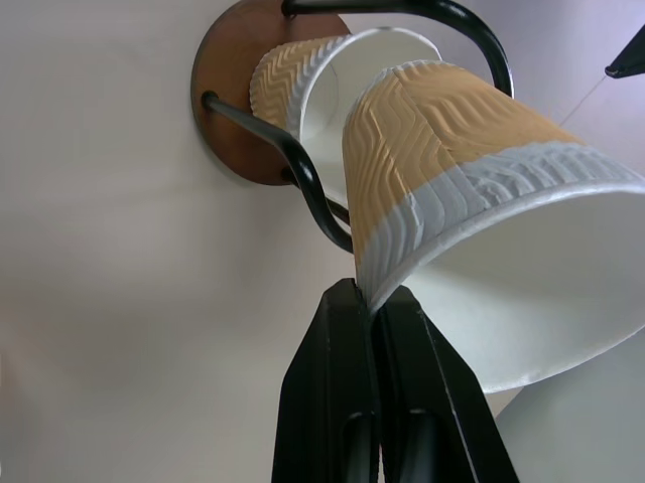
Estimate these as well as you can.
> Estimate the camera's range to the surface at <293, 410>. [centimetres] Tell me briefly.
The surface at <293, 410> lies at roughly 6.1 cm from the camera.
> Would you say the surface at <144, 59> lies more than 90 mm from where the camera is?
yes
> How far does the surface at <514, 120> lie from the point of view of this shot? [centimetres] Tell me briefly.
The estimated depth of the surface at <514, 120> from the camera is 8.9 cm.
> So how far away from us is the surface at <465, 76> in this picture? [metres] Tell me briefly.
In camera coordinates, the surface at <465, 76> has a depth of 0.117 m.
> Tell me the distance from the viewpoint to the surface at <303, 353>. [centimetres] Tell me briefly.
The surface at <303, 353> appears at a camera distance of 6.8 cm.
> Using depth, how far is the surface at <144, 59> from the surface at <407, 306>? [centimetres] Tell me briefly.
As the crow flies, the surface at <144, 59> to the surface at <407, 306> is 19.5 cm.
